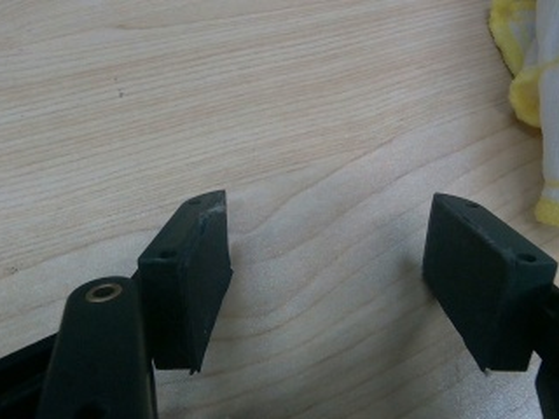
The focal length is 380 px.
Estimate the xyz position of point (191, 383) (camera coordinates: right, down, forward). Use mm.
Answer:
(-21, 42, 93)

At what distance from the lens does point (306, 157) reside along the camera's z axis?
12.5 cm

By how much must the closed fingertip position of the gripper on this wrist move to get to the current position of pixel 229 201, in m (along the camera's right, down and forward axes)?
(-0.029, -0.010, 0.005)

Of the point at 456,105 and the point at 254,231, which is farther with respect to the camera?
the point at 456,105

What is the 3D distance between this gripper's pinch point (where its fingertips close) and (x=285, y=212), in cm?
1.4

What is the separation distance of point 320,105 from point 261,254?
0.061 metres

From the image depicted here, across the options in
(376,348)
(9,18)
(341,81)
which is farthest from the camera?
(9,18)

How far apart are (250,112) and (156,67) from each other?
0.146ft

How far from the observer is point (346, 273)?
105mm

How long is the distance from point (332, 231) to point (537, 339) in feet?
0.189

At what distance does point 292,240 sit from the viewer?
0.111 metres

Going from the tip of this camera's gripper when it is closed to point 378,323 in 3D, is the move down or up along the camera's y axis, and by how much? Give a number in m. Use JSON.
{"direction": "down", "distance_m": 0.022}

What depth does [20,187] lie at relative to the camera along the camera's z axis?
12.2cm

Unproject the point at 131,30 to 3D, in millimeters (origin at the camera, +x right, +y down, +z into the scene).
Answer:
(-61, -75, 159)

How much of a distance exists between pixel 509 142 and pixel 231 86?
100 mm

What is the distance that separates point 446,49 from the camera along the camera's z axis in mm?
150

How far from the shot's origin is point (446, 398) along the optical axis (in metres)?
0.089

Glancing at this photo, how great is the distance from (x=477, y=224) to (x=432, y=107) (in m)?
0.074

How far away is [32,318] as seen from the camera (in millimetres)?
102

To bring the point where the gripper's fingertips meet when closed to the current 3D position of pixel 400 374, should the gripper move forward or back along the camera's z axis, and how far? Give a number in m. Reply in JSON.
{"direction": "back", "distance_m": 0.021}

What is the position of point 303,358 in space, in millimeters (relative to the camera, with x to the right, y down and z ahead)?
(6, 37, 95)

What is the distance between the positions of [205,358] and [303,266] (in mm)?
35

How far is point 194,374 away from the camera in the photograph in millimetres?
94

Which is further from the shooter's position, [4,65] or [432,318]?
[4,65]

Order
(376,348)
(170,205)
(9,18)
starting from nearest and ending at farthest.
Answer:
1. (376,348)
2. (170,205)
3. (9,18)

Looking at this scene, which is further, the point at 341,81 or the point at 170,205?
the point at 341,81

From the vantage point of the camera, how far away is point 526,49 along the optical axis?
14.5 centimetres
